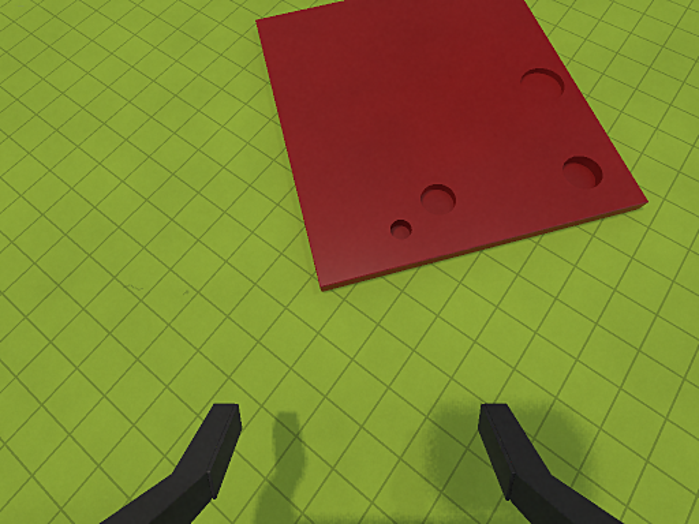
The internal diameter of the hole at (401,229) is 0.5 in.
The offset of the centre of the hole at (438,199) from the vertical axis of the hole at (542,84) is 4.1 in.
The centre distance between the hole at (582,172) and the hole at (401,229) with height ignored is 4.1 in.
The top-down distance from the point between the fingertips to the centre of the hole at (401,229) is 3.6 in.
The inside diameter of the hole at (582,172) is 0.8 in.
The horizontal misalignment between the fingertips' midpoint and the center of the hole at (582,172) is 6.8 in.
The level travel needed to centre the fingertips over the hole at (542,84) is 8.4 in.
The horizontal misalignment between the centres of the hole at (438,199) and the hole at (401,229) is 1.1 in.
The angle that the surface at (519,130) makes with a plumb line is 90°.
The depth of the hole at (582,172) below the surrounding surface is 0.3 in.
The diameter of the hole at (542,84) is 1.0 in.
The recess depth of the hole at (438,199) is 0.2 in.
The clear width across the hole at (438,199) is 0.7 in.
